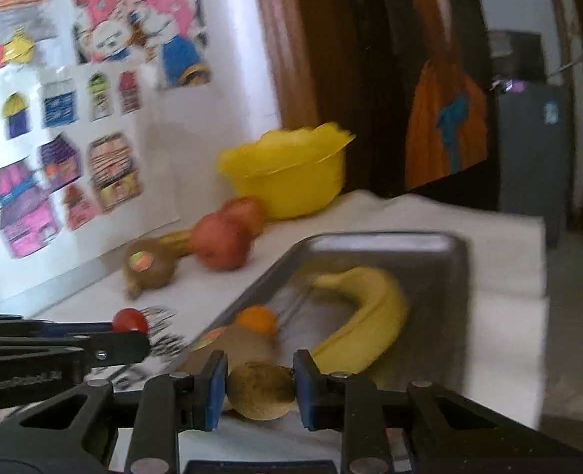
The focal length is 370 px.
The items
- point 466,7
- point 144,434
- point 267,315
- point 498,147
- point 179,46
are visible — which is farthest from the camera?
point 498,147

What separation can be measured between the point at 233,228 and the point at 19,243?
0.844 ft

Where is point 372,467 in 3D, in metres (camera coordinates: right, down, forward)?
(0.014, 0.038, 0.053)

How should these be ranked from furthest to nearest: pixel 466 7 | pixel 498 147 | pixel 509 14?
1. pixel 509 14
2. pixel 498 147
3. pixel 466 7

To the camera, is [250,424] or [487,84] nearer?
[250,424]

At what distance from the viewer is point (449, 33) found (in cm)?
97.1

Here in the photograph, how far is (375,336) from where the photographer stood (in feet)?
0.789

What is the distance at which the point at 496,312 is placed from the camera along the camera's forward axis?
275 millimetres

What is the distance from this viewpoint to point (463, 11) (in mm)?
1025

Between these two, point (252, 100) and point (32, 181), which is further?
point (252, 100)

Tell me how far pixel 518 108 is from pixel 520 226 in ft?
4.626

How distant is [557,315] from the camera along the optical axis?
3.861 feet

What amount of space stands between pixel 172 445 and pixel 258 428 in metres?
0.158

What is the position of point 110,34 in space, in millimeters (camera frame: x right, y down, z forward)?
(-245, -294, 427)

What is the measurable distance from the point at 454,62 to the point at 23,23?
112.2 cm

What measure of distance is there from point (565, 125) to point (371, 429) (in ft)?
6.512

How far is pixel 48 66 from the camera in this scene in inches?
14.04

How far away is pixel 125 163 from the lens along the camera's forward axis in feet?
1.563

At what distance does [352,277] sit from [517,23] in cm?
228.9

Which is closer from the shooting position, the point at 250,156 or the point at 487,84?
the point at 250,156

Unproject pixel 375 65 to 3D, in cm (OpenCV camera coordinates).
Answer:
(19.9, -39.7, 78.8)

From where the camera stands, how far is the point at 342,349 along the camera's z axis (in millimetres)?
230

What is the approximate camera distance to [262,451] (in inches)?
7.37
